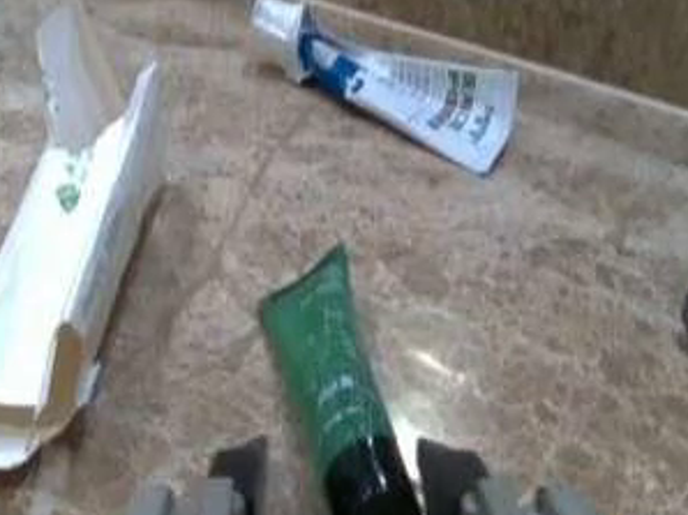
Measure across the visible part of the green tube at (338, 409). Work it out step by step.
Actual size ≈ 2.3 cm
Edges: (303, 419), (379, 398)
Apparent size = √((379 - 303)² + (419 - 398)²) = 79 px
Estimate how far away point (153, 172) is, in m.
0.311
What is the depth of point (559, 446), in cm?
24.1
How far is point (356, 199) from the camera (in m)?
0.337
